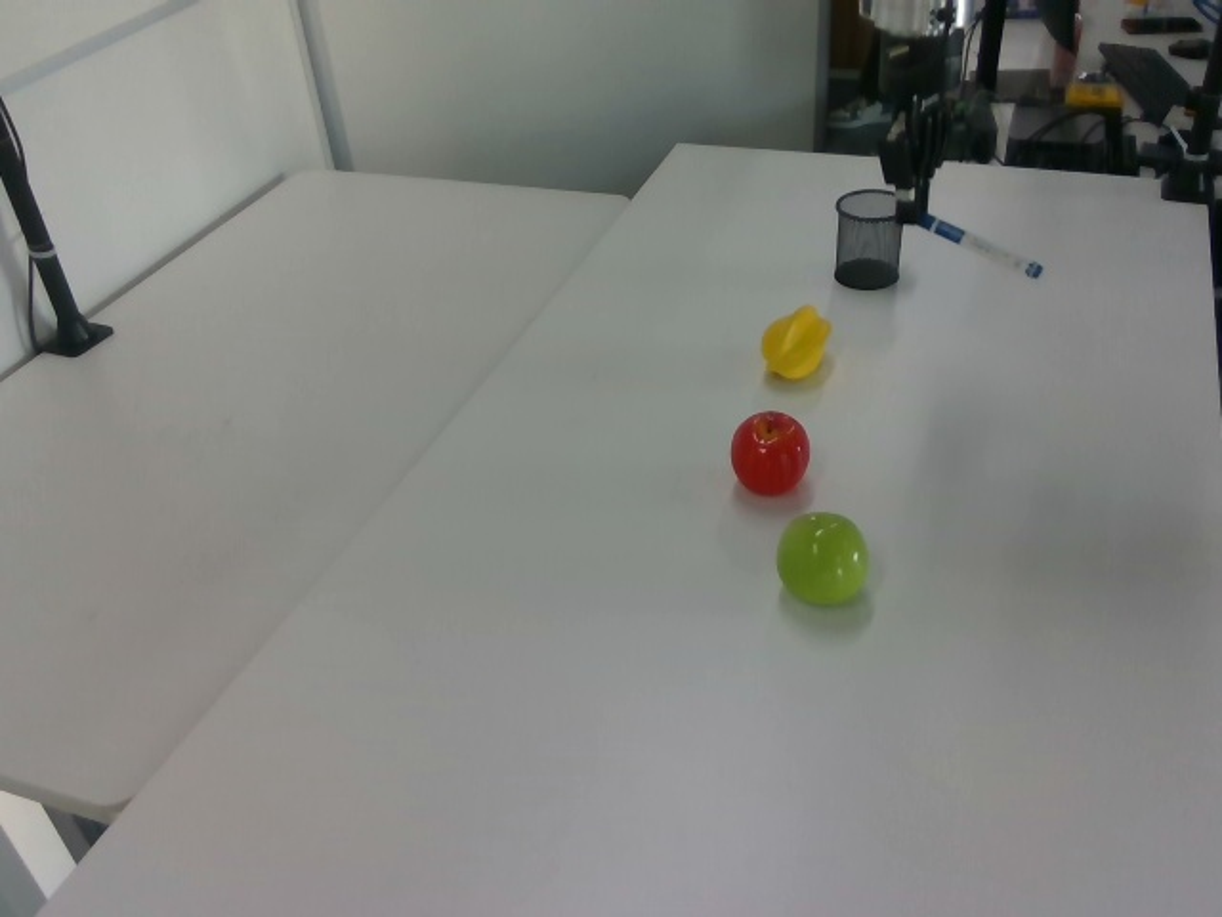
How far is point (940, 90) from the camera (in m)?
1.070
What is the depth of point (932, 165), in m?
1.144
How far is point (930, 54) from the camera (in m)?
1.053
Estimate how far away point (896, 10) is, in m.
1.041
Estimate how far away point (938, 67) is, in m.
1.060
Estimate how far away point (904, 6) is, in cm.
103.5
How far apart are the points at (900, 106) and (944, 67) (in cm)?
5.0
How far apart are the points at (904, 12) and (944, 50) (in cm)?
5.2
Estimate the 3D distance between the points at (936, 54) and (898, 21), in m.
0.046
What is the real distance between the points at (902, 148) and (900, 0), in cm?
12.7
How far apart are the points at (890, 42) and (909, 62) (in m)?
0.029
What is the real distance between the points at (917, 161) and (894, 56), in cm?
10.2
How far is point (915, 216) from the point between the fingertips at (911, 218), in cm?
2.0
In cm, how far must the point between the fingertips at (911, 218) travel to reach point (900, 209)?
2.8
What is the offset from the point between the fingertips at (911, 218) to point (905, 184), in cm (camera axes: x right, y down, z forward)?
-2.0, -2.1, -5.5
